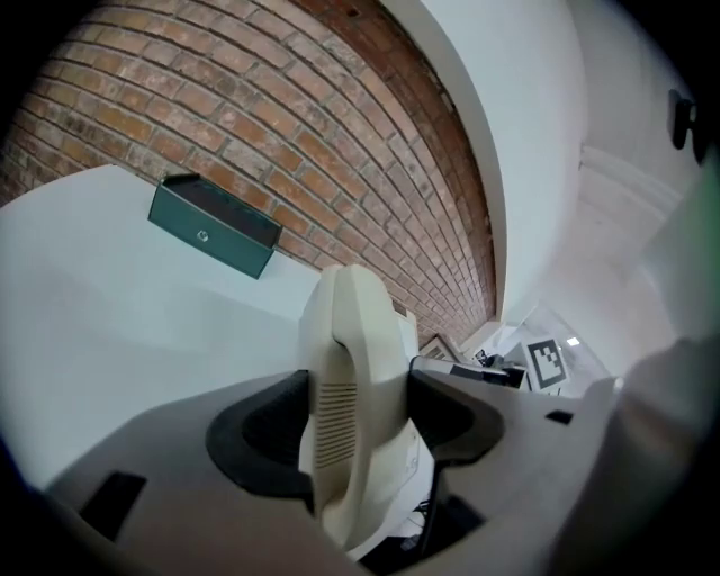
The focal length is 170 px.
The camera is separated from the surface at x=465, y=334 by 2.029 m.
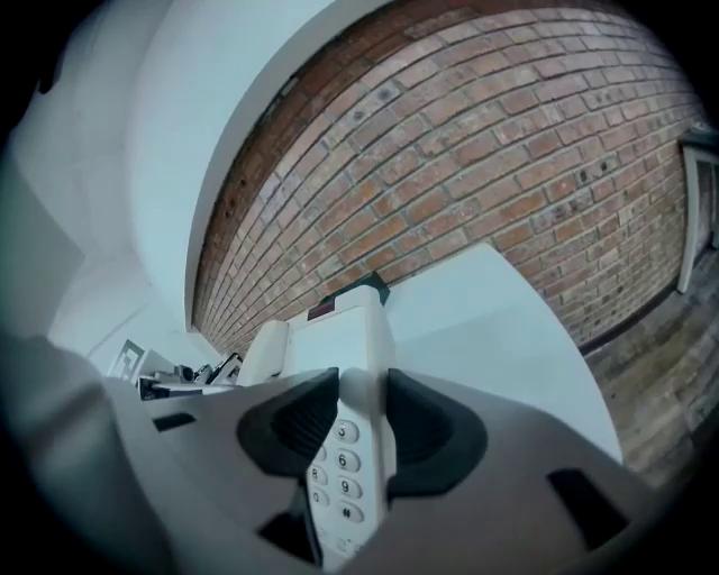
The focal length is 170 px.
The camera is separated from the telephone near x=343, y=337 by 0.123 m.
